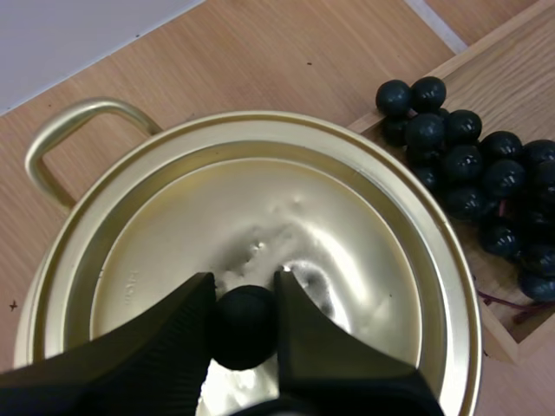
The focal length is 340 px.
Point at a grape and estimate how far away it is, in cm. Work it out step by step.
Position in the image: (485, 186)
Edges: (490, 166), (515, 191)
Apparent span = sqrt((515 - 490)^2 + (191 - 166)^2) = 35 px
Real span ≈ 1.8 cm
Distance = focal length * real span / apparent span = 340 * 1.8 / 35 = 17.5 cm
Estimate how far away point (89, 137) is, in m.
0.224
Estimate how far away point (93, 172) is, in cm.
21.9
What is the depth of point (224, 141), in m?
0.145
